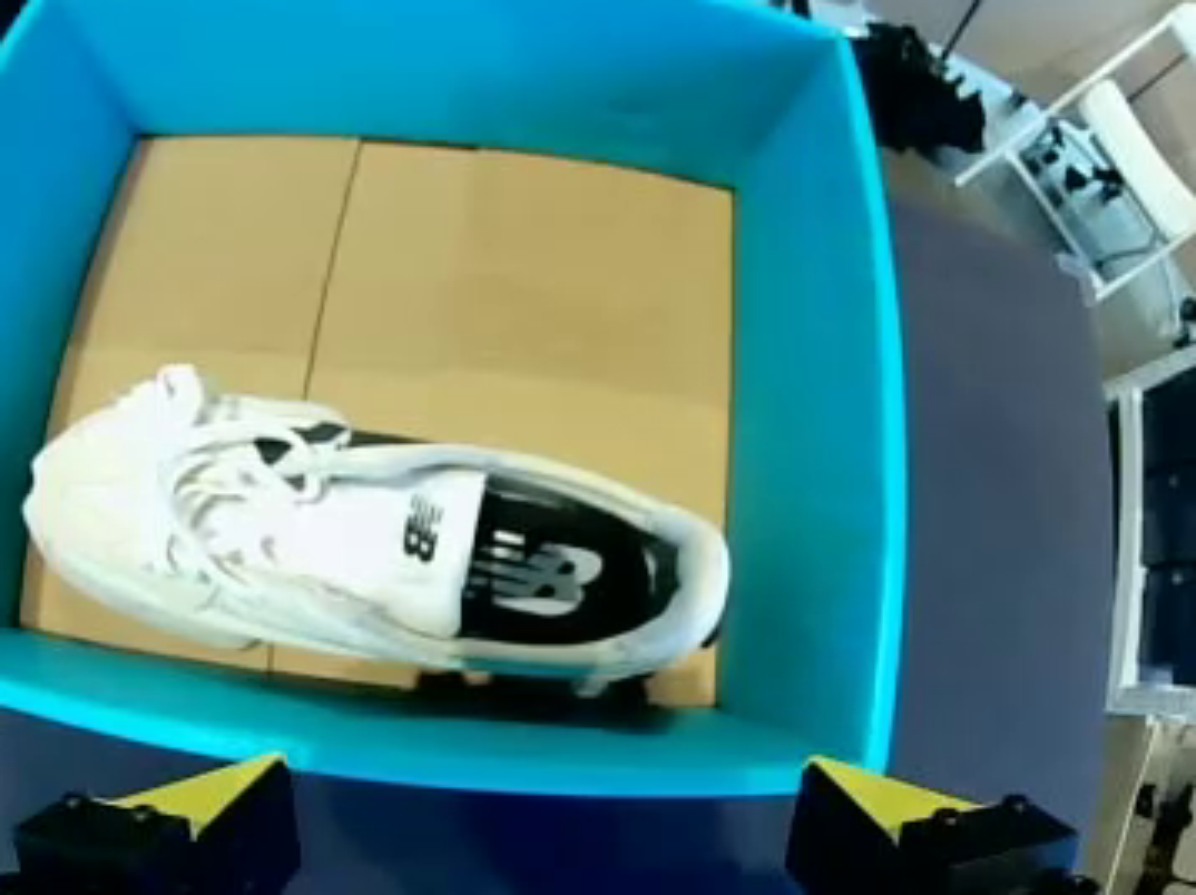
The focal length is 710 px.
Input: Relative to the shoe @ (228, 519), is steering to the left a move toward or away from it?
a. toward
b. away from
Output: a. toward
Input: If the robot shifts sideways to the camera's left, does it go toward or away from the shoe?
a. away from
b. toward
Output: b. toward
